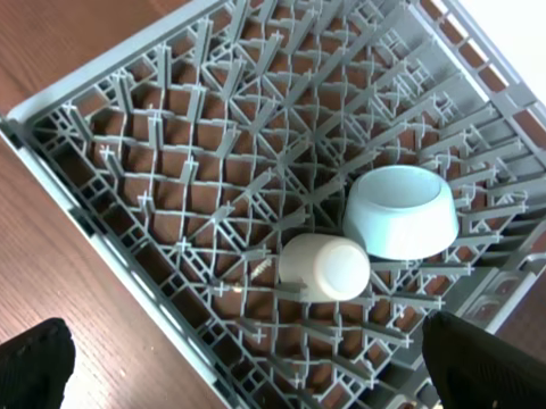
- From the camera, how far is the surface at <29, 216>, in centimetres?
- 37.3 cm
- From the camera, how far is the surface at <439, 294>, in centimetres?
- 48.8 cm
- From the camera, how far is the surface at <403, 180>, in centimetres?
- 40.6 cm
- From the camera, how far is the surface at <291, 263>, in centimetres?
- 38.2 cm
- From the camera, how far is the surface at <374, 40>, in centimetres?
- 51.8 cm
